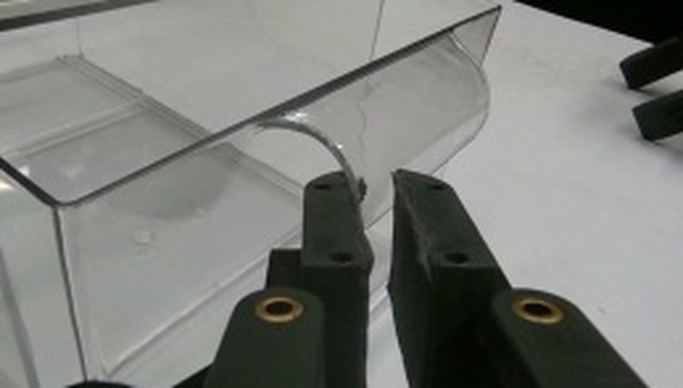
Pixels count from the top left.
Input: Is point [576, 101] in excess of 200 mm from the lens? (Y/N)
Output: Y.
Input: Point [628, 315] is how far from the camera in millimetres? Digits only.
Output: 229
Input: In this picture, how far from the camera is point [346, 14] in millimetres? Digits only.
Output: 195
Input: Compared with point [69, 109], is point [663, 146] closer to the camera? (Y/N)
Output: N.
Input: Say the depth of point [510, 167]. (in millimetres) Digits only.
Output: 307
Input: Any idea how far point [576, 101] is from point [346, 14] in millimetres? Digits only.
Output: 254
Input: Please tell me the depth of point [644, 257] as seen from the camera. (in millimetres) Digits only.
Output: 262
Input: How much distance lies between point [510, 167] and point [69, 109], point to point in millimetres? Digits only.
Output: 227
